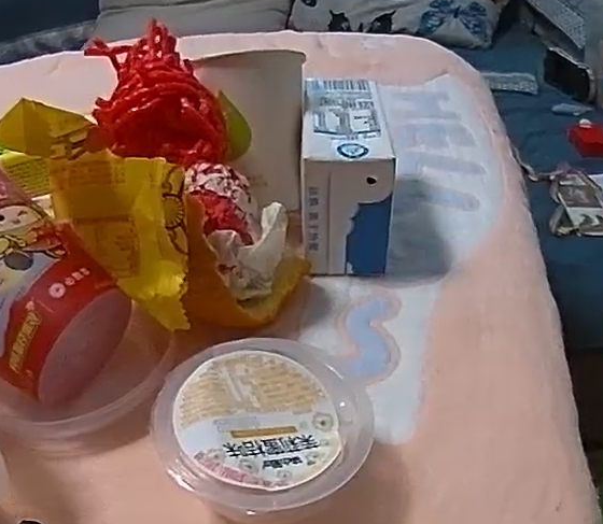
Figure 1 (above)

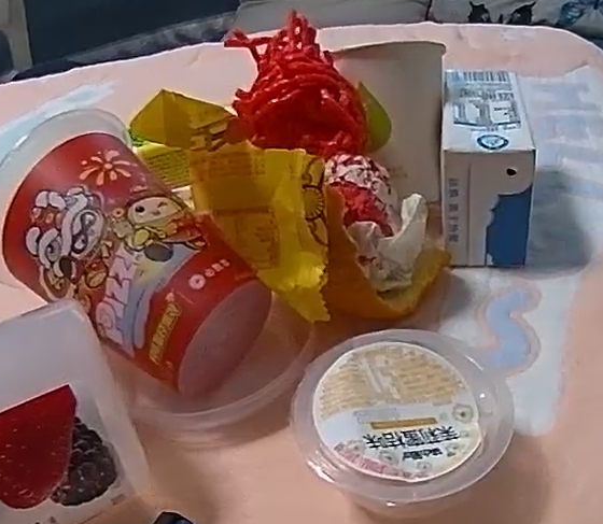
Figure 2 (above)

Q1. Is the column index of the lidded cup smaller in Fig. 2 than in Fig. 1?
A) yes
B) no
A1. B)

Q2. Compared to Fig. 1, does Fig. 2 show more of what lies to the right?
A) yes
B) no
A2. B)

